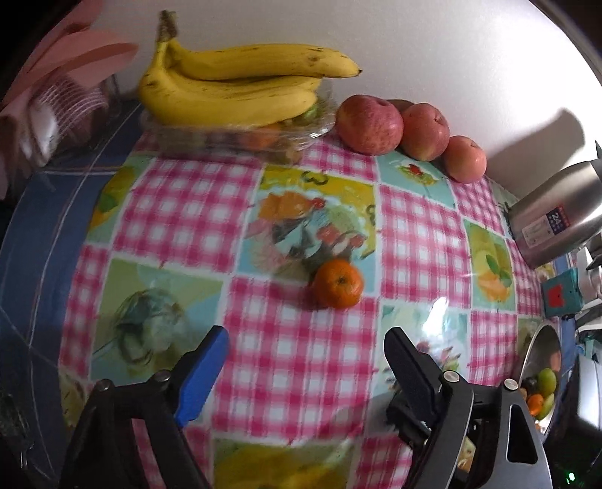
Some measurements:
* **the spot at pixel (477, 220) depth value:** 0.25 m
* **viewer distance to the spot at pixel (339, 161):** 0.23 m
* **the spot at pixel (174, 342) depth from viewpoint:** 0.15 m
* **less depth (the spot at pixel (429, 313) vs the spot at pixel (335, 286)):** the spot at pixel (335, 286)
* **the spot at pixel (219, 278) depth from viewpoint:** 0.17 m
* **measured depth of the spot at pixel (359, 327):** 0.18 m
